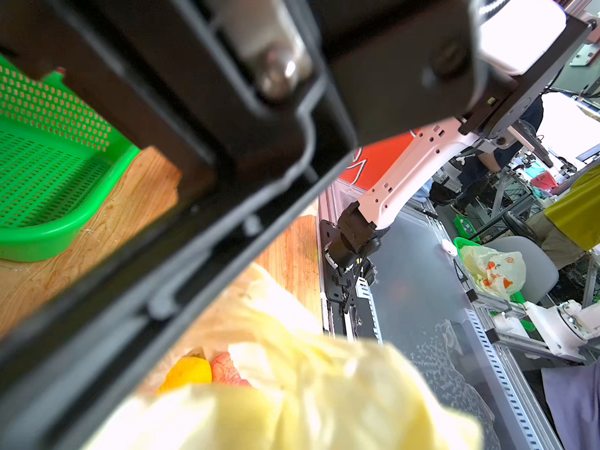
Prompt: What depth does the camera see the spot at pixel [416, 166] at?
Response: 14.7 inches

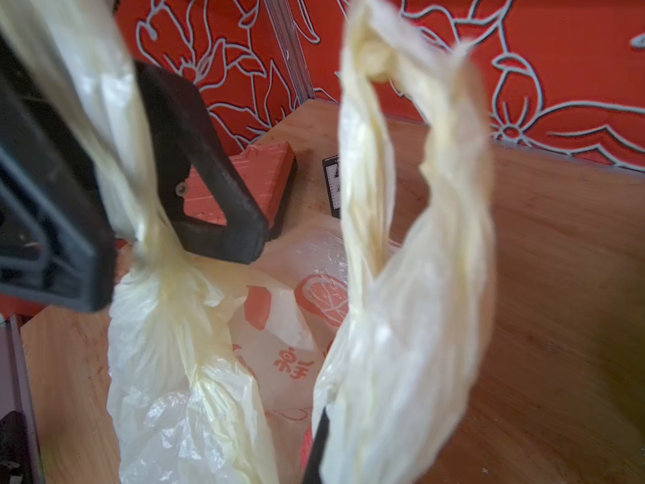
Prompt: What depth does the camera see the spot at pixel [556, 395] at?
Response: 10.2 inches

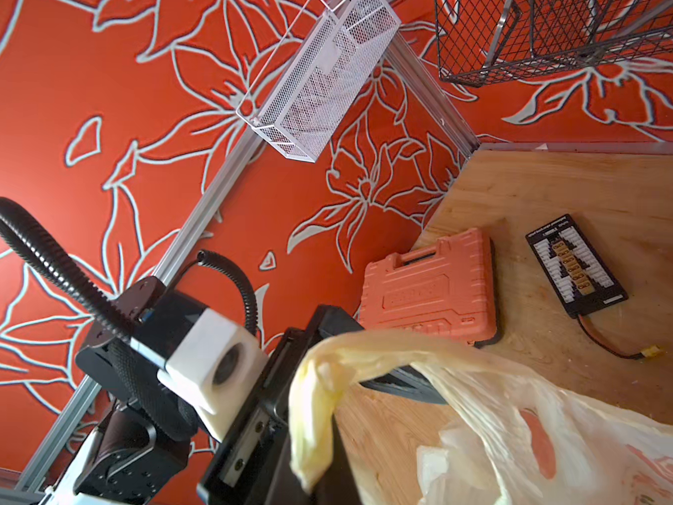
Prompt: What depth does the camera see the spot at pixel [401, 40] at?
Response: 26.3 inches

